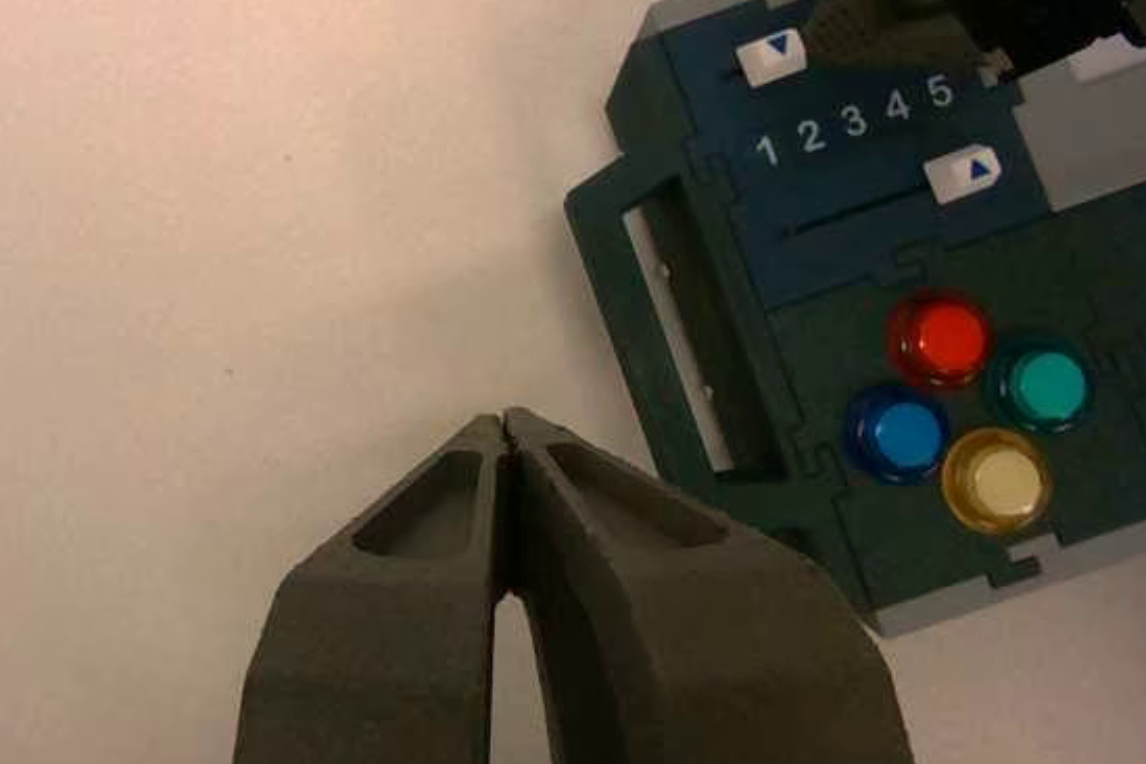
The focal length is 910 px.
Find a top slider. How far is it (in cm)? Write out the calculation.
Pixel: (773, 55)
Edge pixels: (742, 68), (805, 46)
Apparent span = sqrt((805 - 742)^2 + (68 - 46)^2) = 67 px
Actual span ≈ 2.1 cm
Depth = focal length * actual span / apparent span = 910 * 2.1 / 67 = 28.5 cm
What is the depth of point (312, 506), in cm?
38.1
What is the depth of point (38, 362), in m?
0.394
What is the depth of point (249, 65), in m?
0.400
